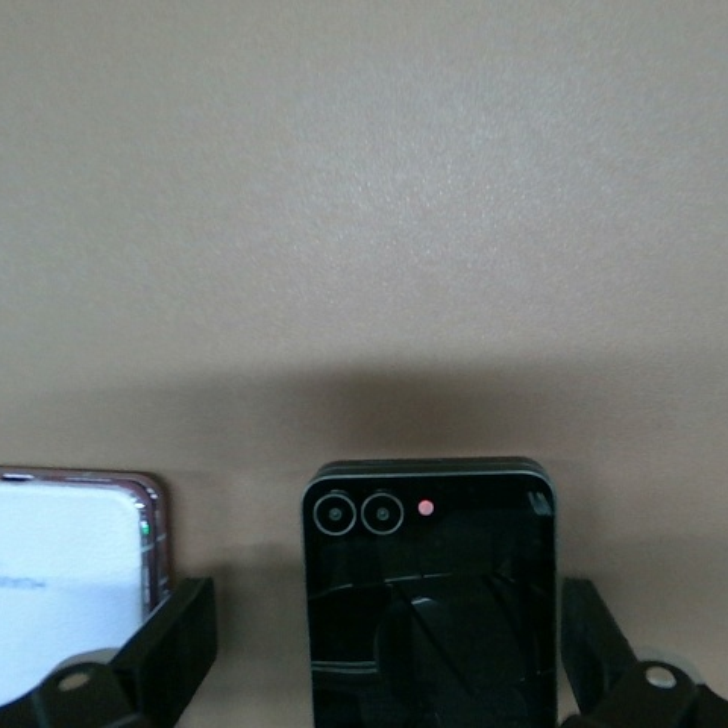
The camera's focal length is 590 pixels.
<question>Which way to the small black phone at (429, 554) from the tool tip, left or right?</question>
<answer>Easy: right.</answer>
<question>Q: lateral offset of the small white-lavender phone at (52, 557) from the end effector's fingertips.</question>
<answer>From here, 9.6cm to the left.</answer>
